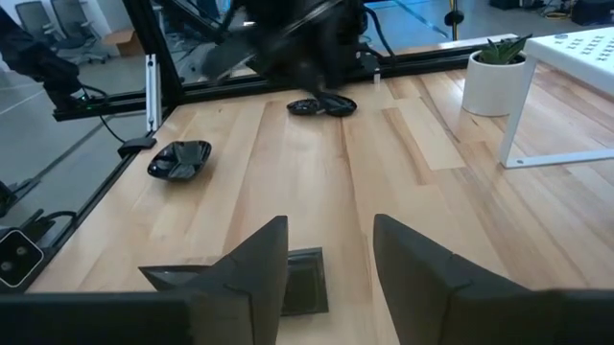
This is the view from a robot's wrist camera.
distance from camera to the potted plant at (497, 74)?
1) 40.8 cm
2) 19.0 cm
Answer:
1
Give the two-axis move, ignoring depth, that centers the gripper on the potted plant at (497, 74).
1) 24.4 cm right; 3.7 cm down
2) 24.4 cm left; 3.7 cm down
3) 24.4 cm right; 3.7 cm up
4) 24.4 cm left; 3.7 cm up
Answer:
3
